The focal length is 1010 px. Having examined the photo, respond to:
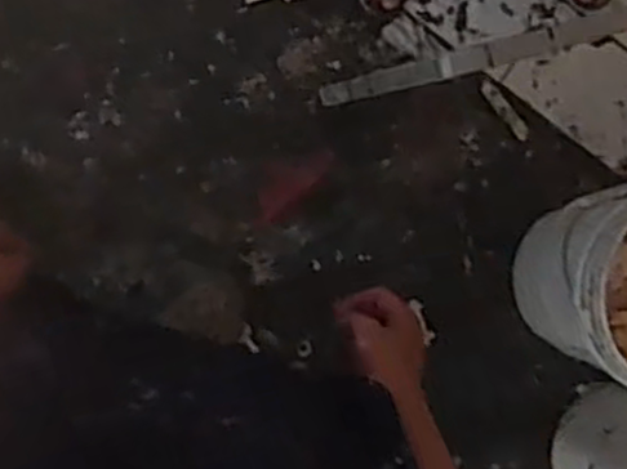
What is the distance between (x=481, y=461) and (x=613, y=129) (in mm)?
620

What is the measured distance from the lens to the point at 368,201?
1709 mm

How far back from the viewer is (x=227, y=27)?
1.668 metres

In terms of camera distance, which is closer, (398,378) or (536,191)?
(398,378)

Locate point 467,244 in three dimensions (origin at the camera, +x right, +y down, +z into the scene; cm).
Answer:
(26.3, 1.6, 174.8)

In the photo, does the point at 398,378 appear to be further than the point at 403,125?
No

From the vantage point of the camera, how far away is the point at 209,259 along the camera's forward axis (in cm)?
166.8

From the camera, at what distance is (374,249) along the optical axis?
5.620ft

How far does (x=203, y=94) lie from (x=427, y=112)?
1.244 ft

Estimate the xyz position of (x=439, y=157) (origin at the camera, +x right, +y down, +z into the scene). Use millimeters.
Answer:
(213, -131, 1726)

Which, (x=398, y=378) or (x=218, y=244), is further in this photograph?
(x=218, y=244)

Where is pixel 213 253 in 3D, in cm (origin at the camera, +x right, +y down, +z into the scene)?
(-16.6, 3.1, 167.1)

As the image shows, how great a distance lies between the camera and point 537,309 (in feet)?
5.613

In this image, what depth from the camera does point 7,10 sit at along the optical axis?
5.255 ft

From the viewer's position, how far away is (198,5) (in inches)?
65.46

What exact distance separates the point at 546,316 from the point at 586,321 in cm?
24.0

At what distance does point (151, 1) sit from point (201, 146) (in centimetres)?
25.3

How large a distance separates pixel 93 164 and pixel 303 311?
0.424 meters

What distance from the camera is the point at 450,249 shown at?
1.742 m

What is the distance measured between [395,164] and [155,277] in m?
0.445

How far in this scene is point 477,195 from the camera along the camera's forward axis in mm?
1749
